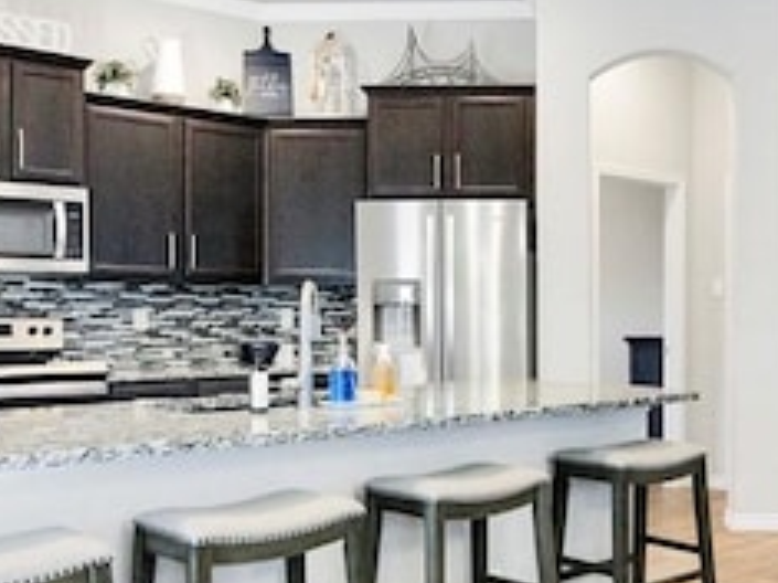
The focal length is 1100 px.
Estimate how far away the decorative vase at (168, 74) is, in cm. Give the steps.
Endpoints: (163, 37), (170, 102)
True size ≈ 33.2 cm
Size in pixels = √((170 - 163)² + (102 - 37)²) = 65 px
Depth = focal length · true size / size in pixels = 1100 · 33.2 / 65 = 561.8 cm
